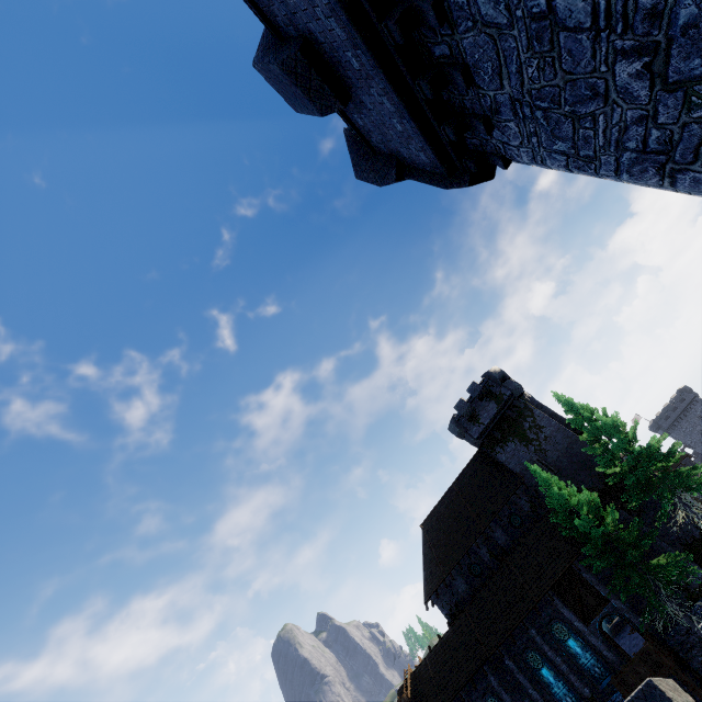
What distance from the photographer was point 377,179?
9445 mm

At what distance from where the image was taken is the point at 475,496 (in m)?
34.9

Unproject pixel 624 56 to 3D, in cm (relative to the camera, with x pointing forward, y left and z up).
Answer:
(376, -293, 315)

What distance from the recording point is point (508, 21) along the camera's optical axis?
4176mm

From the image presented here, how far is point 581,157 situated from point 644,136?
3.44ft

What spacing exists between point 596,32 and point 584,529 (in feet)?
89.5

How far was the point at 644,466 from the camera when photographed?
22719 millimetres

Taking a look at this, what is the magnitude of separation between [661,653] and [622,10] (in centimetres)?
3131

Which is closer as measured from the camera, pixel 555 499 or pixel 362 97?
pixel 362 97

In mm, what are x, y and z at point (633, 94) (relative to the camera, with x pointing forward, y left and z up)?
(4082, -3285, 2979)

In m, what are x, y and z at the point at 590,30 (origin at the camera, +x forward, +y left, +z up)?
(3.72, -2.54, 3.40)

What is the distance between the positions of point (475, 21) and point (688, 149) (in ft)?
10.1

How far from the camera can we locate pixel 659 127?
14.0 ft

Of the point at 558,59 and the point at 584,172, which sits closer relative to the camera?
the point at 558,59

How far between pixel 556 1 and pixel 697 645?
109 feet

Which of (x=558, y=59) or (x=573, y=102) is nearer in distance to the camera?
(x=558, y=59)

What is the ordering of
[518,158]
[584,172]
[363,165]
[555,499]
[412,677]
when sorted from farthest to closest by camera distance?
[412,677]
[555,499]
[363,165]
[518,158]
[584,172]

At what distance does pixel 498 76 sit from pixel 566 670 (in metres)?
34.8

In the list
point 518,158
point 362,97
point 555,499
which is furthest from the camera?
point 555,499

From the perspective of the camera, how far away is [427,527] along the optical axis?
1512 inches

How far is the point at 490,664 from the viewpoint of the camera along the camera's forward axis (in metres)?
27.3

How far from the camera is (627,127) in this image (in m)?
4.52

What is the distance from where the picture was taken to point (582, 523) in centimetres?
2258
